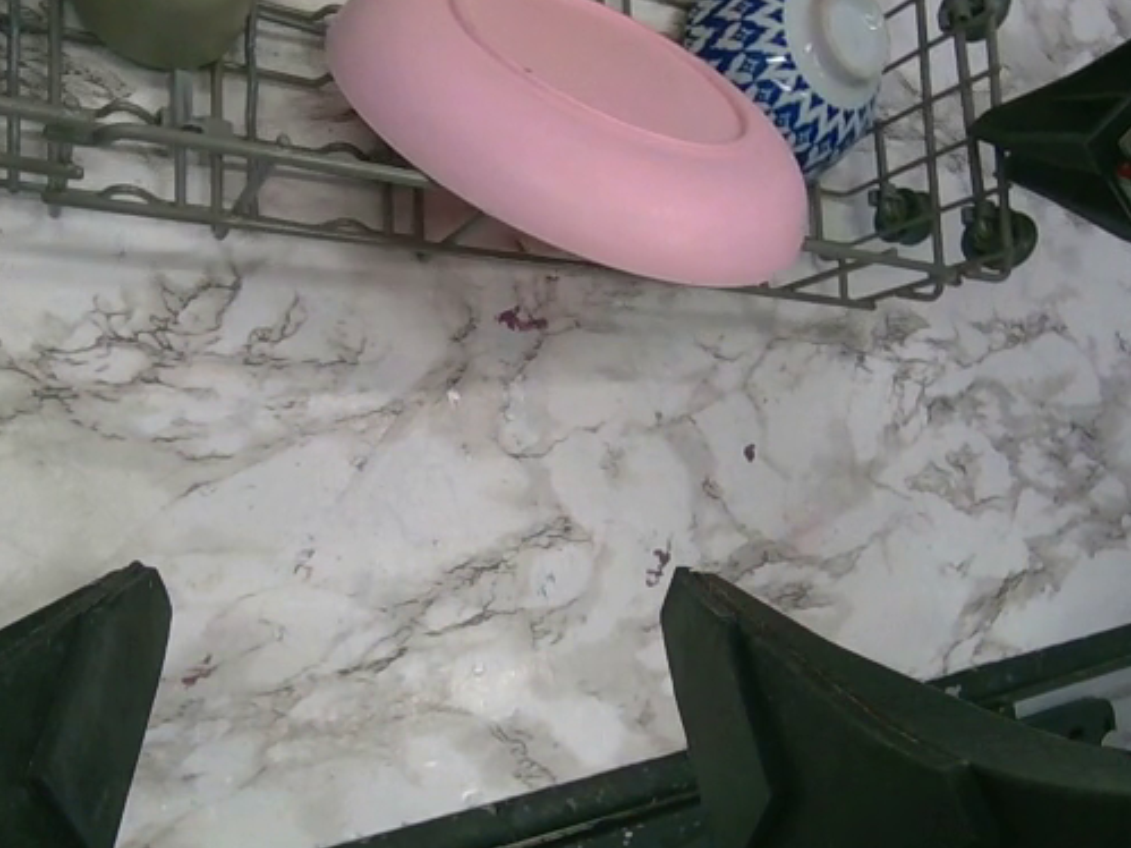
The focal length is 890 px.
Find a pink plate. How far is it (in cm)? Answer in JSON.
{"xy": [560, 116], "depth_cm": 27.5}
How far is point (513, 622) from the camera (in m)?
0.391
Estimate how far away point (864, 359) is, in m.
0.505
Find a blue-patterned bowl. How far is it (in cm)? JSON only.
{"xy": [796, 32], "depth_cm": 41.8}
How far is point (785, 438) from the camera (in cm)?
47.2
